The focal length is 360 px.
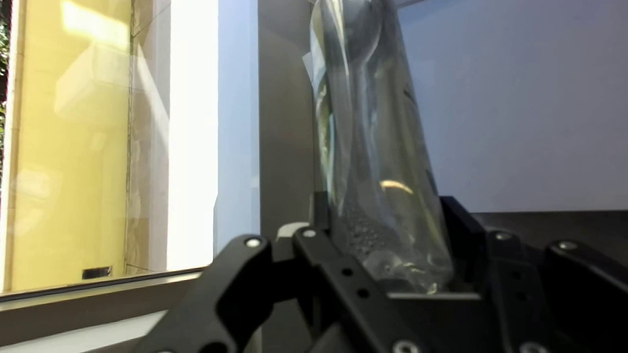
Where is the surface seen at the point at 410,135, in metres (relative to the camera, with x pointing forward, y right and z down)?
(0.162, 0.042, -0.019)

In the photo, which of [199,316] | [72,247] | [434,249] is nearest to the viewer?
[199,316]

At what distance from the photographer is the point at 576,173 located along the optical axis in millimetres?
319

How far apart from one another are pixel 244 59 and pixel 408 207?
405mm

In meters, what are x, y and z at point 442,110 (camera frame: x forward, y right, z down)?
(0.406, 0.142, -0.076)

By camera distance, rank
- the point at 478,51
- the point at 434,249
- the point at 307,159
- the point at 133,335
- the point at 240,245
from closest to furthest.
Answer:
the point at 240,245 < the point at 434,249 < the point at 133,335 < the point at 478,51 < the point at 307,159

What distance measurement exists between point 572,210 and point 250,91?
37.8 cm

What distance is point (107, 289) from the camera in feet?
1.417

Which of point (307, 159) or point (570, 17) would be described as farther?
point (307, 159)

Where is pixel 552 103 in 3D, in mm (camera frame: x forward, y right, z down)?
(335, 219, -69)

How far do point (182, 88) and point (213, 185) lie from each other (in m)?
0.201

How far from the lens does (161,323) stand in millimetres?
84

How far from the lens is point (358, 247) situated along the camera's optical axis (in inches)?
5.77

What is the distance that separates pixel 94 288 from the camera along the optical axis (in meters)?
0.433

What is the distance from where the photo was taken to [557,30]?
33.6 centimetres

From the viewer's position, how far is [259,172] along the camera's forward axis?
455 mm

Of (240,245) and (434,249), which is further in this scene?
(434,249)

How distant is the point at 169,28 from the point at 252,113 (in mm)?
376

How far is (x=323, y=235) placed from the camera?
125 millimetres

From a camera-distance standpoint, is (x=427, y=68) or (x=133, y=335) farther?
(x=427, y=68)

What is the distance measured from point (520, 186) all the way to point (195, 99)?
1.661ft

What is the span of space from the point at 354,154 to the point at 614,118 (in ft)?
0.908

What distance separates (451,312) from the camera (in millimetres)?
91
